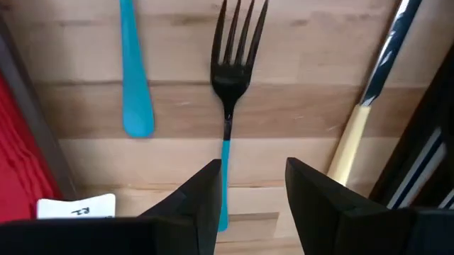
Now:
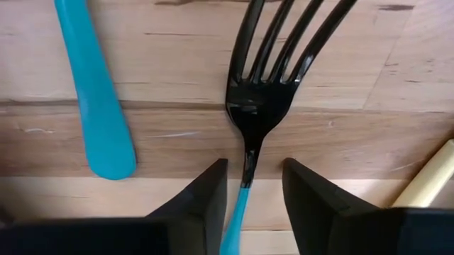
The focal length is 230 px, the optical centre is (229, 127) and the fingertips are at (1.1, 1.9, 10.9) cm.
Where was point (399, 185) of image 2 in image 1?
[334, 142]
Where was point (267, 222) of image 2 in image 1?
[248, 178]
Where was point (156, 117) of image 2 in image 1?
[169, 91]
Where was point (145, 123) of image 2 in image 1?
[162, 96]
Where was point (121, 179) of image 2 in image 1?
[144, 139]
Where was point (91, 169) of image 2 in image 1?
[125, 131]
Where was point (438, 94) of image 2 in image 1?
[340, 72]
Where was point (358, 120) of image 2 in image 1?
[295, 91]
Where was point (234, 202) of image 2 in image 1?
[220, 154]
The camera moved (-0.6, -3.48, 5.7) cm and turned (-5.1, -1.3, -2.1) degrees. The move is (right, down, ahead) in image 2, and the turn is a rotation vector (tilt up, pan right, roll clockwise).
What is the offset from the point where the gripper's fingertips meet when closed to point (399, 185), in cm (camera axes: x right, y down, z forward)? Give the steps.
Same point in image 1: (334, 142)
Lens distortion: small
Corrected for the turn = (334, 142) rotated by (5.1, 1.3, 2.1) degrees = (340, 126)
Disparity in x = 340 − 399 = -59 px
Pixels from centre = 340 − 229 = 111 px
Depth = (focal length × move right − pixels from centre × move ahead) ÷ disparity = (230 × (-0.6) − 111 × 5.7) ÷ (-59) = (-138 − 632.7) ÷ (-59) = -770.7 ÷ (-59) = 13.1 cm
Right of the camera ≈ 9.9 cm
Down from the camera ≈ 3.4 cm
Offset = (right, down, depth) − fingertips = (9.9, 3.4, 13.1) − (1.1, 1.9, 10.9) = (8.8, 1.5, 2.2) cm
Between the fingers? no
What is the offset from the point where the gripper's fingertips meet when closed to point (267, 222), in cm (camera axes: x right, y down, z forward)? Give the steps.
Same point in image 1: (248, 178)
Lens distortion: small
Corrected for the turn = (248, 178) rotated by (5.1, 1.3, 2.1) degrees = (251, 158)
Disparity in y = 158 − 222 = -64 px
Pixels from centre = 158 − 127 = 31 px
Depth = (focal length × move down − pixels from centre × move ahead) ÷ disparity = (230 × (-3.48) − 31 × 5.7) ÷ (-64) = (-800.4 − 176.7) ÷ (-64) = -977.1 ÷ (-64) = 15.3 cm
Right of the camera = (x − centre x) × depth ÷ focal length = (267 − 229) × 15.3 ÷ 230 = 2.5 cm
Down from the camera = (y − centre y) × depth ÷ focal length = (222 − 127) × 15.3 ÷ 230 = 6.3 cm
Offset = (right, down, depth) − fingertips = (2.5, 6.3, 15.3) − (1.1, 1.9, 10.9) = (1.4, 4.4, 4.4) cm
Between the fingers? no
